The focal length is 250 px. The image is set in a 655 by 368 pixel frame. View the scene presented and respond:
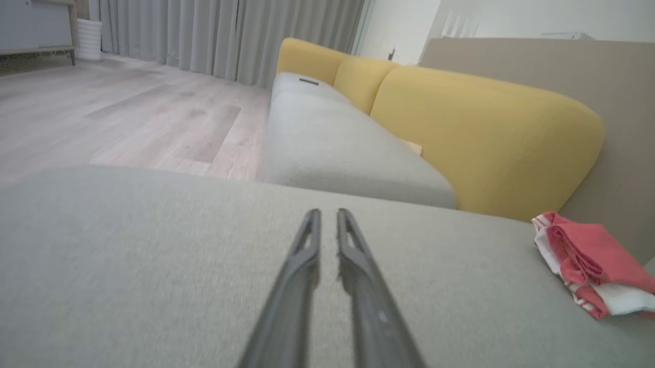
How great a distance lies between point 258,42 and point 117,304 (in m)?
3.748

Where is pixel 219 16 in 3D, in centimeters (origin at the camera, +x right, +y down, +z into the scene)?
(-132.5, -218.9, 298.3)

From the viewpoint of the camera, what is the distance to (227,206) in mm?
333

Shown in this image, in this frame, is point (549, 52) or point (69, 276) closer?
point (69, 276)

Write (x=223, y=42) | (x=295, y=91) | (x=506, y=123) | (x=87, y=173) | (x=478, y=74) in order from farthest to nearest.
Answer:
(x=223, y=42), (x=295, y=91), (x=478, y=74), (x=506, y=123), (x=87, y=173)

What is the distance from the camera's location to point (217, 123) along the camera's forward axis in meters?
1.711

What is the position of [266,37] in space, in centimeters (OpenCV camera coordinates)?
(-78.8, -205.0, 320.4)

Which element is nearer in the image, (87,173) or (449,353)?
(449,353)

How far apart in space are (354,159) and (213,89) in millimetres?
2481

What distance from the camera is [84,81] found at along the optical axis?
1.780 meters

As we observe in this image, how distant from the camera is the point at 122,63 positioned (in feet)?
8.454

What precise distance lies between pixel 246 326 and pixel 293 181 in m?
0.457

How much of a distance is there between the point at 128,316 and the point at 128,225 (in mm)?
117

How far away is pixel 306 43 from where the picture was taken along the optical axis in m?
2.659

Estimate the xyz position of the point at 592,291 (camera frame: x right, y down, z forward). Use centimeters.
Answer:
(37.2, 13.6, 33.1)

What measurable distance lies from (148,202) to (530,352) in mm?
455

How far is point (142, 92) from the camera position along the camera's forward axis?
1876mm

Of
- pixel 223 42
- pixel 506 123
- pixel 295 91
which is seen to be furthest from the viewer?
pixel 223 42

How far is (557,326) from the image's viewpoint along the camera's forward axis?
28.2cm

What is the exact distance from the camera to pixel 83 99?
147.4 cm

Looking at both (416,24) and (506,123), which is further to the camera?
(416,24)

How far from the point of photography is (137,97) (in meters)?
1.767

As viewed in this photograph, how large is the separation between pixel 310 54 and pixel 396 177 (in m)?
2.419
